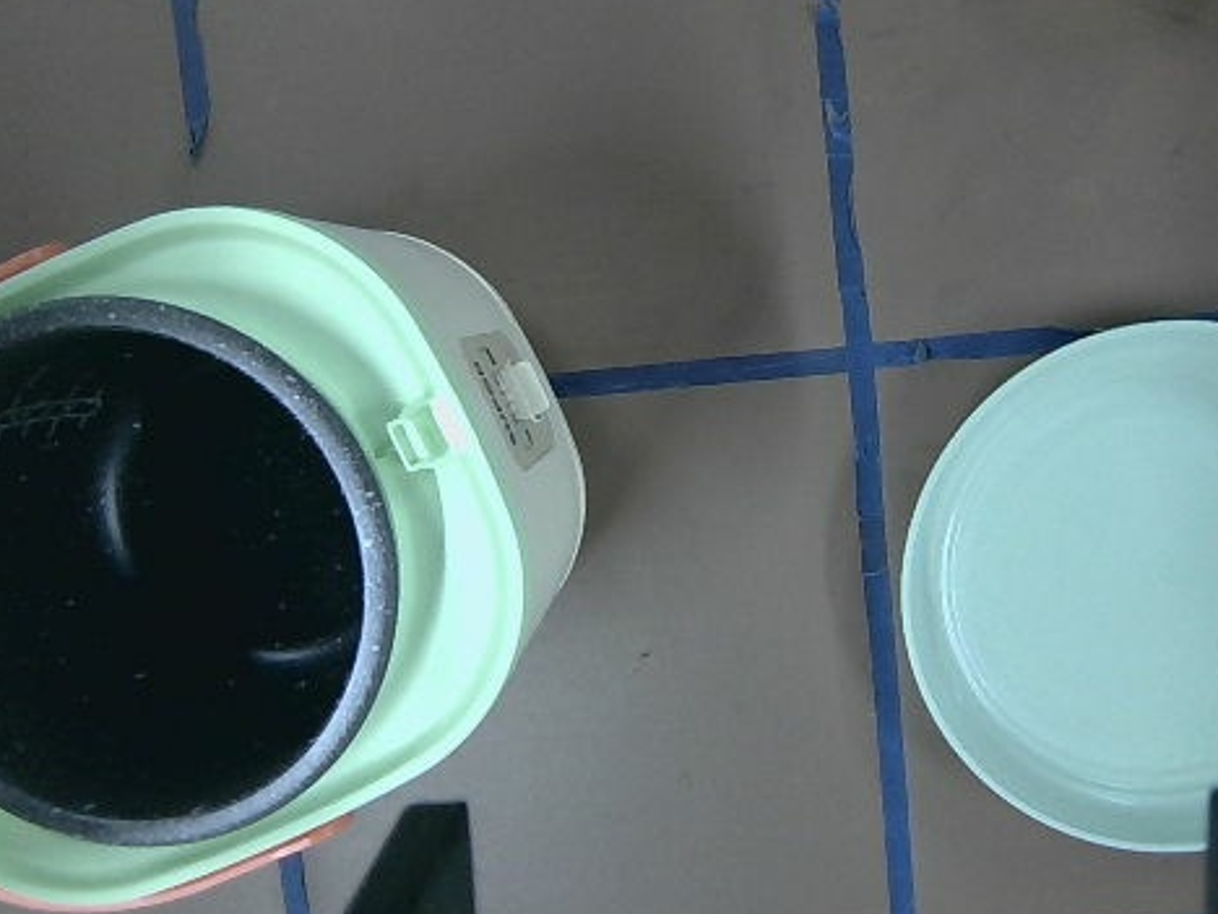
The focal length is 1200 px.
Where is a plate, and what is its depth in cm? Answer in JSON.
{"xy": [1180, 545], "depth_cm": 45.9}
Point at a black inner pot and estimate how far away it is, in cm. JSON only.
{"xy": [149, 550], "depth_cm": 40.6}
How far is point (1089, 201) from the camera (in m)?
0.46
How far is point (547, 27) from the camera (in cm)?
45.6
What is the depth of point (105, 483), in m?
0.40
